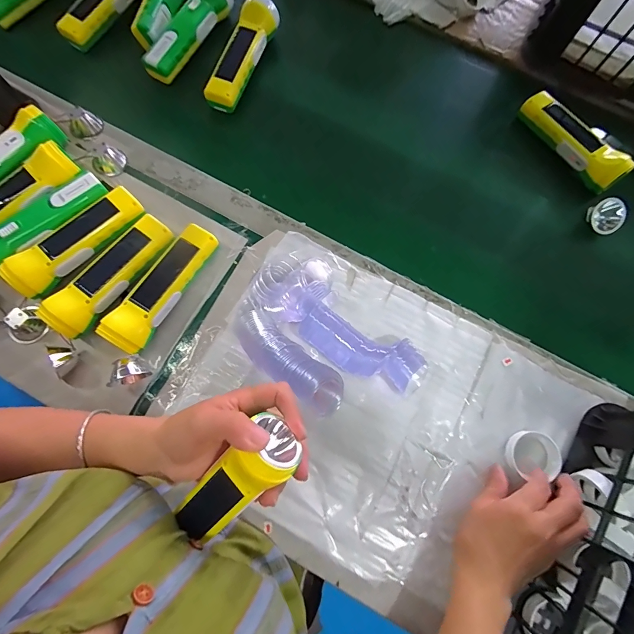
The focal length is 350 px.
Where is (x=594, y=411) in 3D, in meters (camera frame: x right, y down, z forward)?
(0.316, 0.108, 0.401)

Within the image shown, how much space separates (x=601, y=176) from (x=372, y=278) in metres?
0.338

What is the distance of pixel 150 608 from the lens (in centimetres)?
20.8

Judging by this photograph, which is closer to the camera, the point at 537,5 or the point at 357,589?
the point at 357,589

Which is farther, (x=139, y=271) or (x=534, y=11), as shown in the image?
(x=534, y=11)

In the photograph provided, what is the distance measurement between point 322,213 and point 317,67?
0.233 m

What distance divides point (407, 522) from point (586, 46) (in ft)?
2.249

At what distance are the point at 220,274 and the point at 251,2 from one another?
41.1cm

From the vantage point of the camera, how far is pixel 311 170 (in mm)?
524

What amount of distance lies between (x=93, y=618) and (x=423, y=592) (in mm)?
307

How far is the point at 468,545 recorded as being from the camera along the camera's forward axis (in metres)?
0.337

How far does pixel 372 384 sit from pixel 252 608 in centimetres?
23.4

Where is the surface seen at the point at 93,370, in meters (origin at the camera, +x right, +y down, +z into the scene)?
(-0.261, 0.062, 0.410)

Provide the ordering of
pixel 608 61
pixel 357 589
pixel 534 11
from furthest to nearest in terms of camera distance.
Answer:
pixel 534 11, pixel 608 61, pixel 357 589

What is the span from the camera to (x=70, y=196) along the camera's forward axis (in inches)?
16.78

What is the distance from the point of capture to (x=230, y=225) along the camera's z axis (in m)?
0.457

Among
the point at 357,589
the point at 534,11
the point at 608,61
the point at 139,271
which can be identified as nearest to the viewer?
the point at 357,589

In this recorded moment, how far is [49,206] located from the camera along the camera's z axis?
0.418 m

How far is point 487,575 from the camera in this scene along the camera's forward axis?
31.4 cm

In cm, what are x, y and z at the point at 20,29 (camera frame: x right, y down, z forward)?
(-46.1, -44.8, 54.8)

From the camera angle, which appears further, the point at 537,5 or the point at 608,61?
the point at 537,5

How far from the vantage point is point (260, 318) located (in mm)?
409

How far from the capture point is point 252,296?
42.4 centimetres
